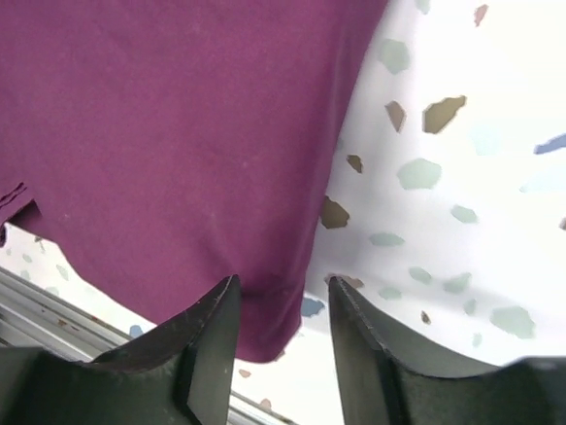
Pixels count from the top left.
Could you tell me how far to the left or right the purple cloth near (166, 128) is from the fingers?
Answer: From here, 5.0 cm left.
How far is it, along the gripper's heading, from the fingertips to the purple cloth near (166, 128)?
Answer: Roughly 5.7 cm.
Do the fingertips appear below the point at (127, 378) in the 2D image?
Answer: No.
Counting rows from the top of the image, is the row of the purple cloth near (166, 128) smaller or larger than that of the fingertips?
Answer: The row number is smaller for the purple cloth near (166, 128).
